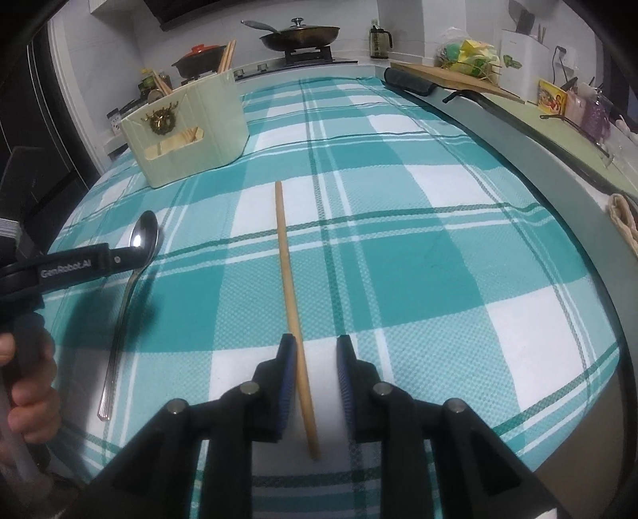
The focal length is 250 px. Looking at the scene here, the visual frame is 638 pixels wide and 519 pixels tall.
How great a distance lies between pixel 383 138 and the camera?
0.282m

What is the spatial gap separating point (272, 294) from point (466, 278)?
0.438 feet

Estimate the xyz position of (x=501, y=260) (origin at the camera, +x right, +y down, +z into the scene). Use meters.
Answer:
(0.143, -0.012, 0.148)

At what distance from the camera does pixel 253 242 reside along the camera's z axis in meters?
0.192

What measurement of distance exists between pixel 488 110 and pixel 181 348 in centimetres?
43.1

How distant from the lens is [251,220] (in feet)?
0.685

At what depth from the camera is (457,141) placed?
0.272 m

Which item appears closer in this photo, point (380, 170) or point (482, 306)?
point (482, 306)

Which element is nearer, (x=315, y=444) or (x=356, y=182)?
(x=315, y=444)

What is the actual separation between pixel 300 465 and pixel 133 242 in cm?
23.1

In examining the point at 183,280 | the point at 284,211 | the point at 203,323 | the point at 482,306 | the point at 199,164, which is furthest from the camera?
the point at 199,164

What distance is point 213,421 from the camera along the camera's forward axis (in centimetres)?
6.1

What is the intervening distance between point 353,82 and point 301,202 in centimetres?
63.0

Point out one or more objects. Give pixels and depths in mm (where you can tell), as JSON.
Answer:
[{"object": "holder", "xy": [187, 127], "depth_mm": 234}, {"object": "pan", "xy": [299, 36]}, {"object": "single wooden chopstick", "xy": [293, 303], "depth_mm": 153}, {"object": "red-lidded pot", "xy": [199, 57]}, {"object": "counter", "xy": [556, 123]}, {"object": "spoon", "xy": [142, 243]}]

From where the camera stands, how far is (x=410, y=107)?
14.93 inches

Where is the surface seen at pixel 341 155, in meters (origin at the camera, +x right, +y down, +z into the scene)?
(0.032, -0.141, 0.260)

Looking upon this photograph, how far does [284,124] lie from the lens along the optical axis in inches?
14.04

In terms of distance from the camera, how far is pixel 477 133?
25.7cm
